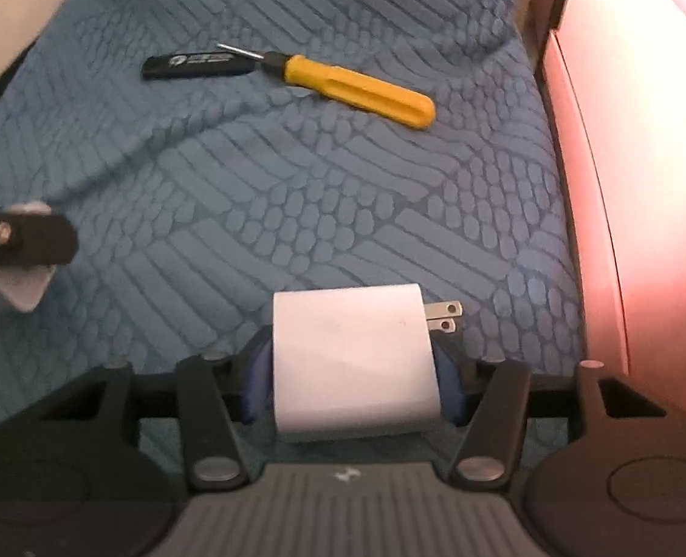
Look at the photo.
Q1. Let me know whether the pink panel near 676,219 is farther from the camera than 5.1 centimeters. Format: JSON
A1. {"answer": true}

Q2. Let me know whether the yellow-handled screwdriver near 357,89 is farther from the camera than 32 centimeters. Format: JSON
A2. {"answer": false}

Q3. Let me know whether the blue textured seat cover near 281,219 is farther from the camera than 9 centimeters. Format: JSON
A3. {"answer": true}

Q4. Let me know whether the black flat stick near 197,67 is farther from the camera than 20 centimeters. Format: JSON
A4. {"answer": true}

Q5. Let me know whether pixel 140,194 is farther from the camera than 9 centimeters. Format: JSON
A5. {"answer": true}

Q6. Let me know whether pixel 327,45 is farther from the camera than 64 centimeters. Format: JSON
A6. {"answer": false}

